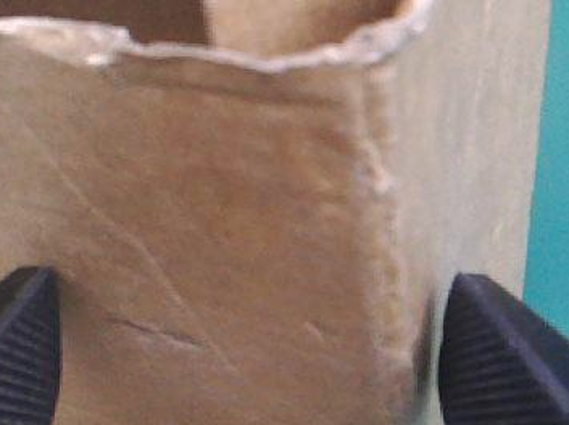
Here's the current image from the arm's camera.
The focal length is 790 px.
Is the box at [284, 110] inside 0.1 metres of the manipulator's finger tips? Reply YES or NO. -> YES
